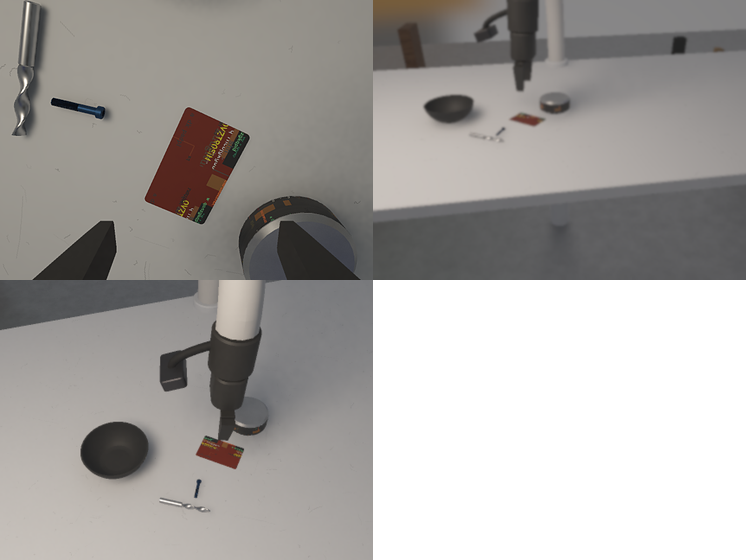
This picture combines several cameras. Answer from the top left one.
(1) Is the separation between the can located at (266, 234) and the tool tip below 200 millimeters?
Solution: yes
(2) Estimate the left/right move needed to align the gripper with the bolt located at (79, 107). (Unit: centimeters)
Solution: 8.5 centimeters left
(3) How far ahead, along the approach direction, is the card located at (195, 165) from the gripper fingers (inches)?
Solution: roughly 3.6 inches
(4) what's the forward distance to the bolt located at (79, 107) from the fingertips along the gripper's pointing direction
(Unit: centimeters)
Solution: roughly 8.9 centimeters
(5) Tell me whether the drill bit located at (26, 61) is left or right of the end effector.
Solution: left
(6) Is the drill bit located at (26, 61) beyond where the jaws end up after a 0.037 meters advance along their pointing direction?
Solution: yes
